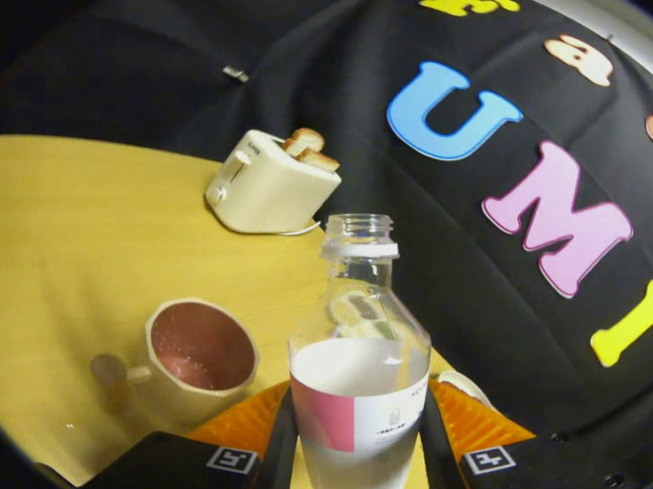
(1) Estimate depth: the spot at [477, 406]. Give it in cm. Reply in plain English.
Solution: It's roughly 9.2 cm from the lens.
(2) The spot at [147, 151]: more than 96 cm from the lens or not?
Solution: no
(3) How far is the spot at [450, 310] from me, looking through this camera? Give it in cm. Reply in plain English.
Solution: The depth is 65.5 cm.
